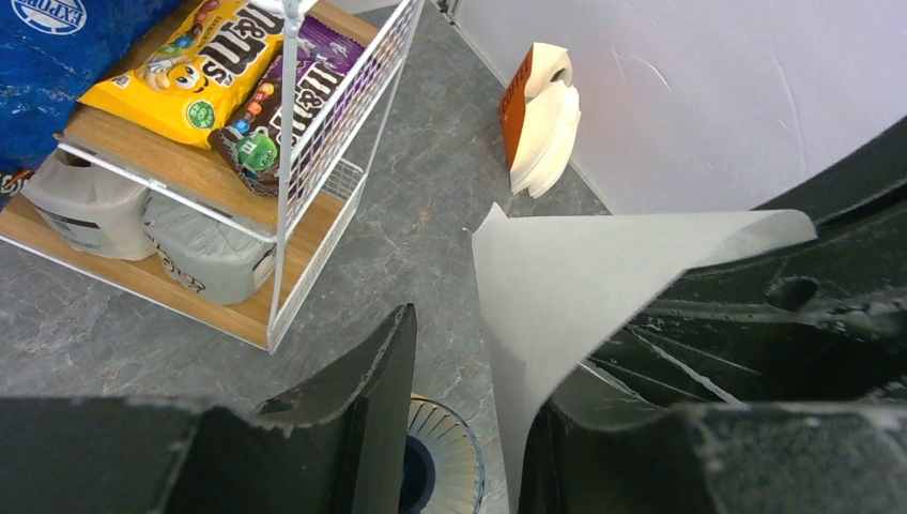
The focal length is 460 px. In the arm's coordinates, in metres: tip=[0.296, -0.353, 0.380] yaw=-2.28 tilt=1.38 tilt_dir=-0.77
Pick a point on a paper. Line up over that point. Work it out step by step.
Paper: at (571, 272)
Going straight down, the gripper lands at: (455, 315)
Offset right in the image ≈ 0.012 m
Offset up in the image ≈ -0.006 m, after correcting for the viewing angle (in raw pixels, the point is above the landing spot)
Image right, in the arm's axes = (cos(yaw), sin(yaw)) = (cos(-2.28), sin(-2.28)) = (-0.651, -0.759)
Image up, in the arm's axes = (-sin(yaw), cos(yaw)) = (0.759, -0.651)
Move = offset right · image right + offset up · image up = 0.012 · (-0.651, -0.759) + (-0.006) · (0.759, -0.651) = (-0.012, -0.005) m
Goal = tip + move = (0.296, -0.353) + (-0.012, -0.005) = (0.284, -0.358) m
Length of the move = √((-0.012)² + (-0.005)²) = 0.013 m
Lined up to begin with (within 0.02 m)? 0.013 < 0.02, so yes
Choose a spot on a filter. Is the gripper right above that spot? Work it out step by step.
Filter: at (442, 487)
Going straight down, the gripper lands at: (455, 315)
Offset right in the image ≈ 0.066 m, after correcting for the viewing angle (in raw pixels, the point is left of the landing spot)
Offset up in the image ≈ -0.043 m
Image right, in the arm's axes = (cos(yaw), sin(yaw)) = (cos(-2.28), sin(-2.28)) = (-0.651, -0.759)
Image up, in the arm's axes = (-sin(yaw), cos(yaw)) = (0.759, -0.651)
Move = offset right · image right + offset up · image up = 0.066 · (-0.651, -0.759) + (-0.043) · (0.759, -0.651) = (-0.076, -0.022) m
Goal = tip + move = (0.296, -0.353) + (-0.076, -0.022) = (0.220, -0.375) m
Length of the move = √((-0.076)² + (-0.022)²) = 0.079 m
Lined up (within 0.02 m)? 0.079 ≥ 0.02, so no
